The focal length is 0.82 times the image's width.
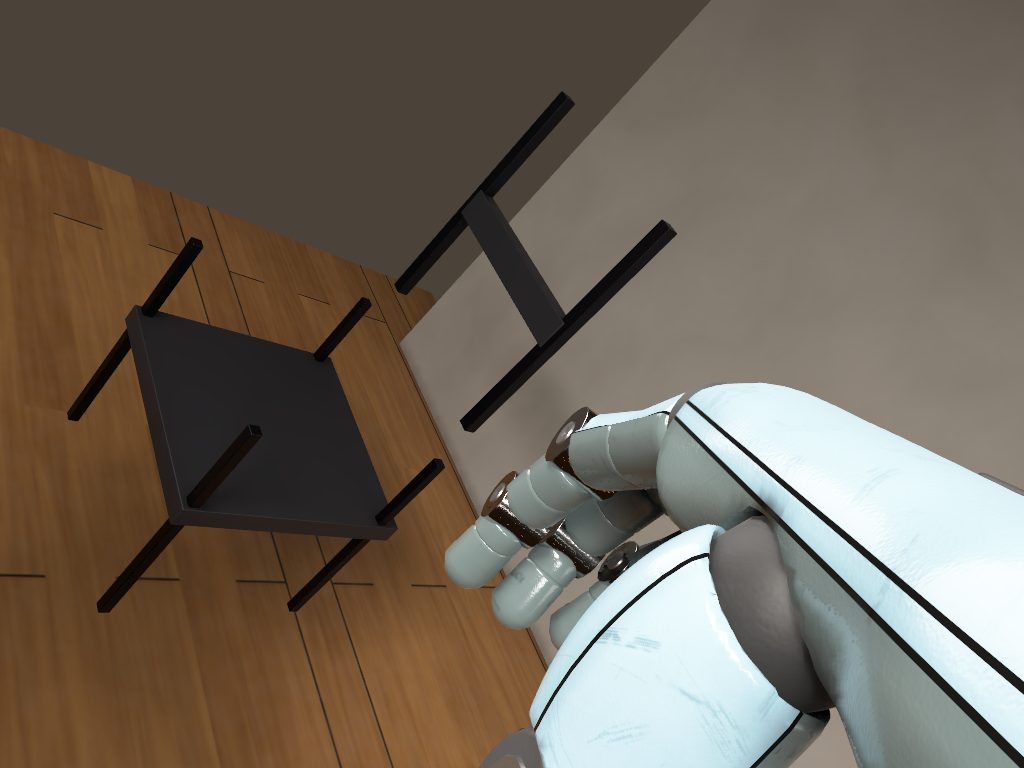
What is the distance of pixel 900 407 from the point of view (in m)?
2.053

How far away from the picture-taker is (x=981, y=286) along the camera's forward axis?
78.30 inches

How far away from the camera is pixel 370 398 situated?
2.892 metres

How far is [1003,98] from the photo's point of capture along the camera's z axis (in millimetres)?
2039

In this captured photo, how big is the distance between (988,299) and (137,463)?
2.031 meters

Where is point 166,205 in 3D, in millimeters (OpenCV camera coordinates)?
(-1154, -596, 2832)

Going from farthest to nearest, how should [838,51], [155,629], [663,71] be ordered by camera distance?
[663,71] → [838,51] → [155,629]

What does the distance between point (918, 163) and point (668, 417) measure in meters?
2.284

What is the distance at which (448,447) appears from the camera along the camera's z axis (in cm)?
301.6

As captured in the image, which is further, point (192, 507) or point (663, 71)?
point (663, 71)

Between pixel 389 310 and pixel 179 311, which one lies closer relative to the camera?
pixel 179 311

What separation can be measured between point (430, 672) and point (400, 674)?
105 millimetres

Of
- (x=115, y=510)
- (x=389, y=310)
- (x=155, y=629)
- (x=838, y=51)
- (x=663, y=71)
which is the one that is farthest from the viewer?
(x=389, y=310)

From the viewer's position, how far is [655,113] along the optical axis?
2710 mm

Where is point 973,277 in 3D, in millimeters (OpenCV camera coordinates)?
(1091, -252, 2004)

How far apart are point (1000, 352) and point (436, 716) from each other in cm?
159.4

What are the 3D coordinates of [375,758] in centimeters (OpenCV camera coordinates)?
(-30.6, 83.9, 190.0)

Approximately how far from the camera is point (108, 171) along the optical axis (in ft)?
8.968

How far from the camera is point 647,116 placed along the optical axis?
272.9 cm

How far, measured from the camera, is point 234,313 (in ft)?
8.798

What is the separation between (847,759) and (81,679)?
5.454 feet

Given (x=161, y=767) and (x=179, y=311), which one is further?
(x=179, y=311)

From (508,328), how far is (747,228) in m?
0.897
